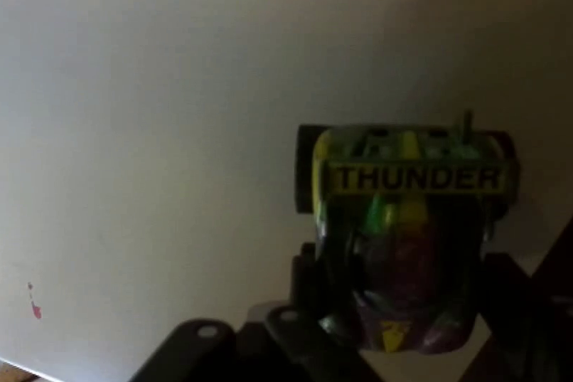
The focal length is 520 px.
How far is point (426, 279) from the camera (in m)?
0.150
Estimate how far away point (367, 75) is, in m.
0.195
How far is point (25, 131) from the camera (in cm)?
21.8
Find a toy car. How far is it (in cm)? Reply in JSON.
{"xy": [404, 186], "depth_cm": 14.3}
